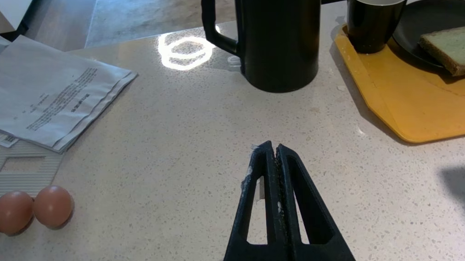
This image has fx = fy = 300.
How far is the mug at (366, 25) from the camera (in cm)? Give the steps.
Real size ≈ 8.0 cm
Edges: (347, 25), (396, 25)
Apparent size = 396 − 347 = 49 px
Distance from the camera = focal length × real size / apparent size = 300 × 8.0 / 49 = 49.0 cm
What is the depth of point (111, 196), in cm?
44.6
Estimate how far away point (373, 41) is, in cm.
52.0
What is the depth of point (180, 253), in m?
0.38
